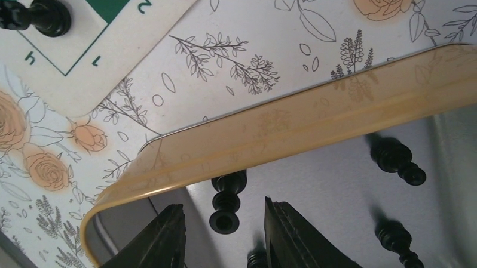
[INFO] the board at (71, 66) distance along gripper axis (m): 0.058
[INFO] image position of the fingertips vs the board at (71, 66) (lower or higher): lower
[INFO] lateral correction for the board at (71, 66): left
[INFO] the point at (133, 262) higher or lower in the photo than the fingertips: lower
